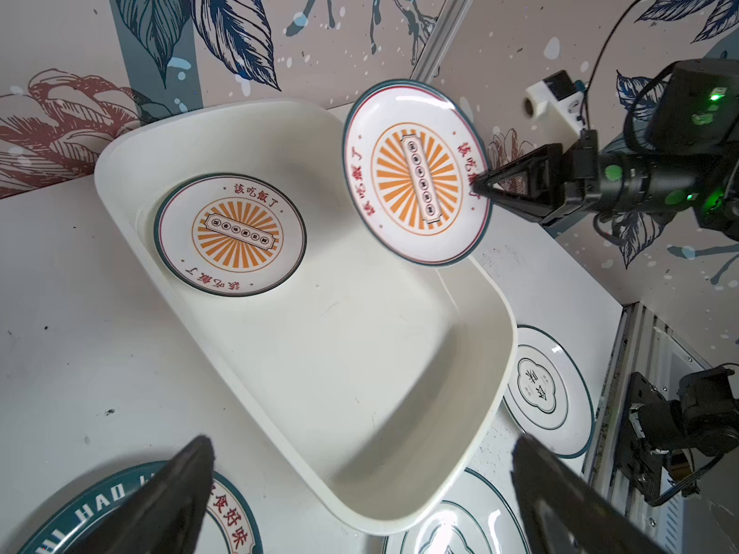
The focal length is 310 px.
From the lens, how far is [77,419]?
27.3 centimetres

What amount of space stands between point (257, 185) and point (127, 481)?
1.099 ft

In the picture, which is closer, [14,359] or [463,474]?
[14,359]

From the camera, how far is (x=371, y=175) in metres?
0.29

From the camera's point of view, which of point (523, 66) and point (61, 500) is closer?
point (61, 500)

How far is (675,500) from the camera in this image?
49.1cm

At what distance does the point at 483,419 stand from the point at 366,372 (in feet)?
0.46

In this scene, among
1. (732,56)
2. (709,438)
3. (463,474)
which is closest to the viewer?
(463,474)

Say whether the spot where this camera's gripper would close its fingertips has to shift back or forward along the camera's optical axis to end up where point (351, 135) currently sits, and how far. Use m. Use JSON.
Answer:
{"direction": "forward", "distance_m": 0.183}

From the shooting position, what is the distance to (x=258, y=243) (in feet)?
1.33

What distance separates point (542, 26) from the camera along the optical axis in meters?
0.60

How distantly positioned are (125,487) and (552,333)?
2.030ft

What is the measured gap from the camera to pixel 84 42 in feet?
1.00

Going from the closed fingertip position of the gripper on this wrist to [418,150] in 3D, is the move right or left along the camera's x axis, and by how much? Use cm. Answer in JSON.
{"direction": "right", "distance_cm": 5.3}

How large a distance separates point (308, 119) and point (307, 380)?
355 mm

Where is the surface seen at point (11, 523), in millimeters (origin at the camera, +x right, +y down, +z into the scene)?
(-271, 175, 233)

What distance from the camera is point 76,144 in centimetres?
35.9

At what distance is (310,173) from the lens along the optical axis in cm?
51.5

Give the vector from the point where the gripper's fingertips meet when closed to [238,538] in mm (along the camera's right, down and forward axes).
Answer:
(-111, 161, 175)

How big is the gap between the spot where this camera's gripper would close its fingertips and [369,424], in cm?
29.2

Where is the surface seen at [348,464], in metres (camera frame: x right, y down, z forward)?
(-0.023, 0.188, 0.338)

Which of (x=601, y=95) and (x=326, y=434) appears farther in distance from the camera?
(x=601, y=95)

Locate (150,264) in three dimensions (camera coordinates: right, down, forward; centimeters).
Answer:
(-19.3, -1.1, 26.9)

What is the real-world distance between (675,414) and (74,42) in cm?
87.9

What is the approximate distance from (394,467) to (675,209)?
14.96 inches

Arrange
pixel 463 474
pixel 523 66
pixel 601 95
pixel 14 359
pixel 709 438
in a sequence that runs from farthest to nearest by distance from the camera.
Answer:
pixel 523 66 > pixel 601 95 > pixel 709 438 > pixel 463 474 > pixel 14 359

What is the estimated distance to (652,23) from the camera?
514 mm
